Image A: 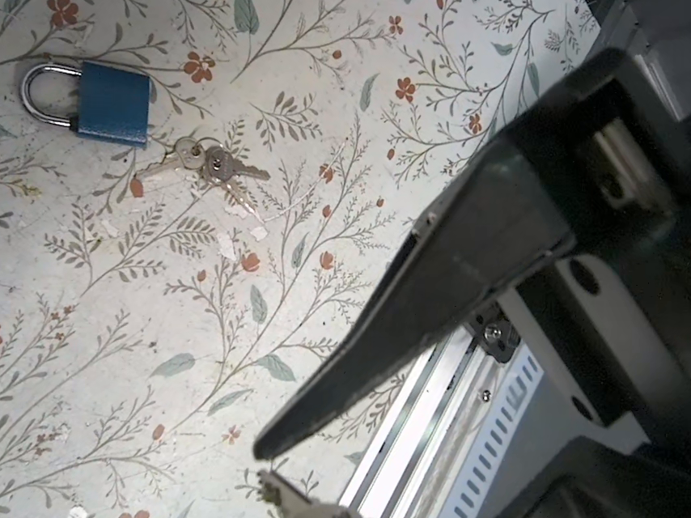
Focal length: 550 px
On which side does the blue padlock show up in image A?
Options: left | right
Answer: left
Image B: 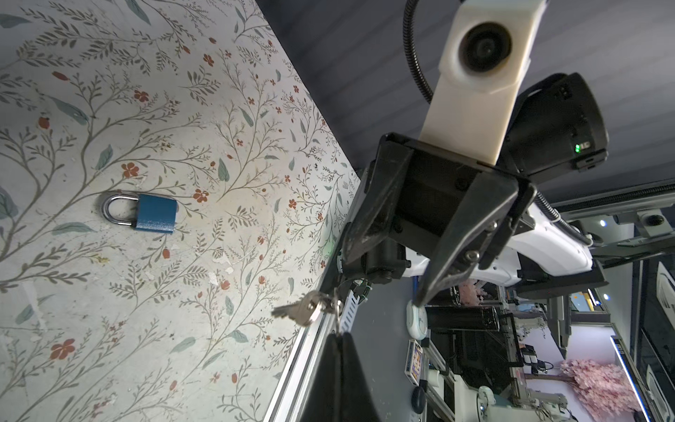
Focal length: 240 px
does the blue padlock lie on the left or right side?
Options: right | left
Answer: left
